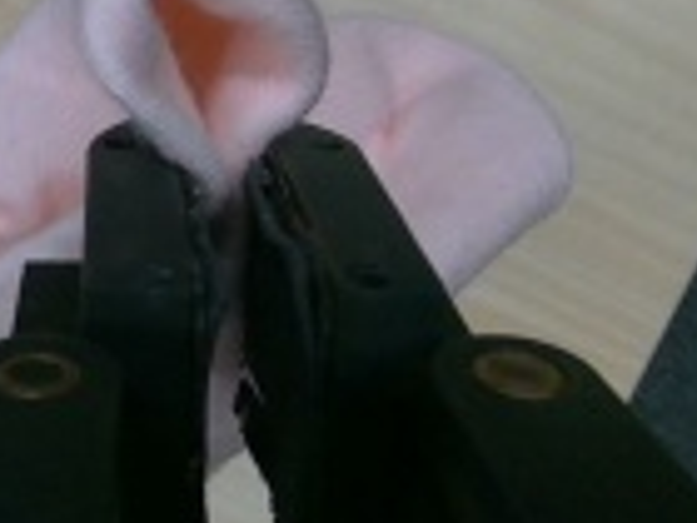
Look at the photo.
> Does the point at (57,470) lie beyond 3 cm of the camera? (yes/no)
Yes
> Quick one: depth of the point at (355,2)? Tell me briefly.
Close to 25.0 cm.
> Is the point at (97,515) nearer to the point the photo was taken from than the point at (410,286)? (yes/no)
Yes
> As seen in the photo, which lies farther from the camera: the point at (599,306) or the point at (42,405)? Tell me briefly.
Probably the point at (599,306).
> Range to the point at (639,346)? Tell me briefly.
The camera is 27.4 cm from the point at (639,346).
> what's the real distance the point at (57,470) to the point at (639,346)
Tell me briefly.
I'd say 22.6 cm.
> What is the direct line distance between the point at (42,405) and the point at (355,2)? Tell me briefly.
I'd say 19.5 cm.
